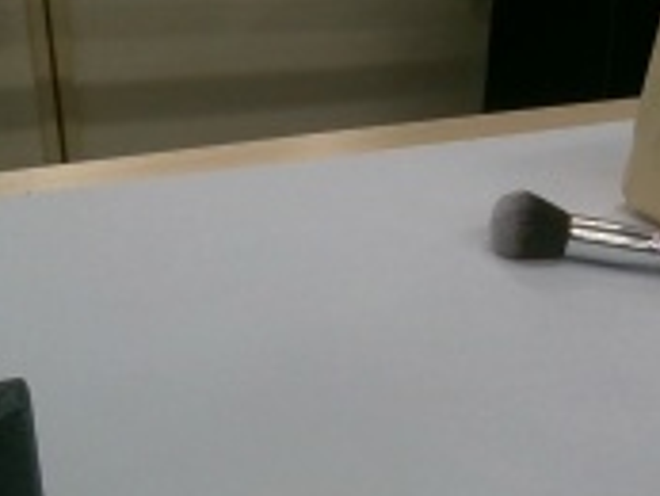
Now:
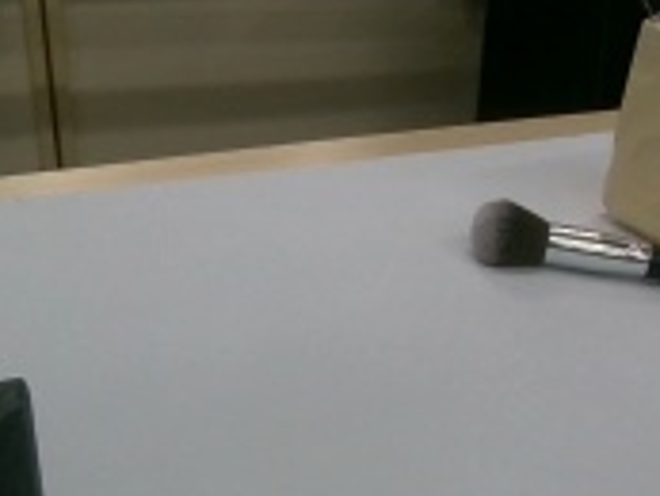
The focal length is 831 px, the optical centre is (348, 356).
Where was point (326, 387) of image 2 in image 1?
[345, 386]
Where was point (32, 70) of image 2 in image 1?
[36, 62]
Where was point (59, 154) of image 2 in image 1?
[64, 147]
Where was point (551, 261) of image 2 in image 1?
[572, 254]
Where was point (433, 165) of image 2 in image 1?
[447, 156]
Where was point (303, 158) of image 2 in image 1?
[314, 149]
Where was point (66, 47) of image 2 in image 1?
[70, 39]
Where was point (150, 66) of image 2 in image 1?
[155, 58]
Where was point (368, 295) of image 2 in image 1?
[385, 290]
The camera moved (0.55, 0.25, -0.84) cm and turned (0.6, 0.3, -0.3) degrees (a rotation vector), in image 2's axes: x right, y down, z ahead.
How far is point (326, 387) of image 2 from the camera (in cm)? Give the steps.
Same point in image 1: (345, 386)
Lens distortion: small
Without the rotation = (345, 386) rotated by (-0.6, -0.3, 0.3) degrees = (340, 395)
Parallax in x = 340 - 326 = 14 px
Pixels from centre = 340 - 348 = -8 px
Depth = (focal length * move right - pixels from centre * move ahead) / parallax = (831 * 0.55 - (-8) * (-0.84)) / 14 = (457.05 - 6.72) / 14 = 450.33 / 14 = 32.2 cm
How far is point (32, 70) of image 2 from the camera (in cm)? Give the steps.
Same point in image 1: (36, 62)
Lens distortion: small
Without the rotation = (36, 62) rotated by (-0.6, -0.3, 0.3) degrees = (34, 70)
Parallax in x = 34 - 32 = 2 px, too small to triangulate
Depth by eye ~ 143.1 cm
